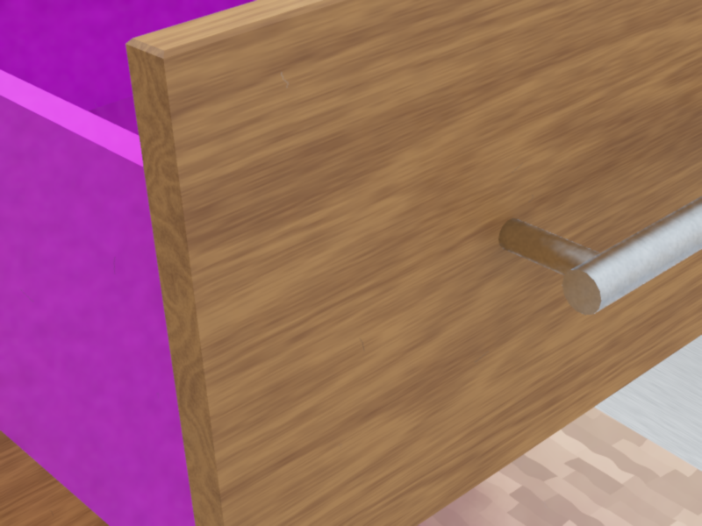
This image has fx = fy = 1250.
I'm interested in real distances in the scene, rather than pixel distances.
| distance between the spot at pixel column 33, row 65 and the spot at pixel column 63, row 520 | 198 mm |
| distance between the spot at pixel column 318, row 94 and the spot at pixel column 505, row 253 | 80 mm |
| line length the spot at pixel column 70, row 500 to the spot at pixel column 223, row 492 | 243 mm |
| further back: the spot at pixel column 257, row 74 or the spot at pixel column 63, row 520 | the spot at pixel column 63, row 520 |
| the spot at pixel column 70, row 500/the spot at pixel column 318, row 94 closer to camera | the spot at pixel column 318, row 94 |
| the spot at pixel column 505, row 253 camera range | 303 mm |
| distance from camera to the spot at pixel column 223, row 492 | 264 mm |
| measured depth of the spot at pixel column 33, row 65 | 547 mm |
